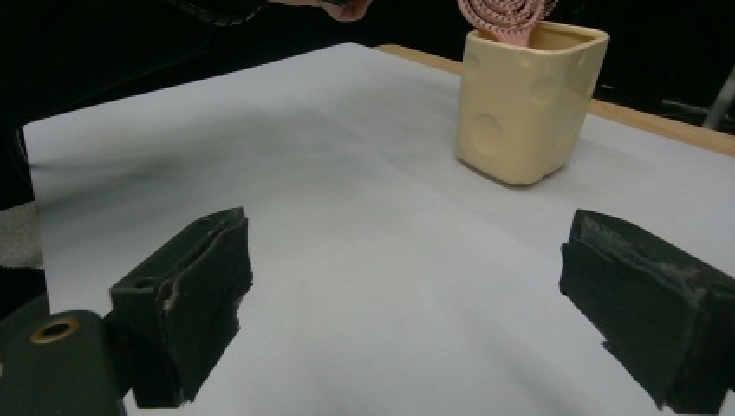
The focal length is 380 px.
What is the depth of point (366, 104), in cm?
46.0
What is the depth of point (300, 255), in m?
0.260
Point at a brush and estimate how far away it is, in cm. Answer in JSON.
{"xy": [507, 19], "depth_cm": 27.9}
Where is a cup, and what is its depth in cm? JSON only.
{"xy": [526, 104], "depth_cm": 26.1}
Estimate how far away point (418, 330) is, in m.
0.208
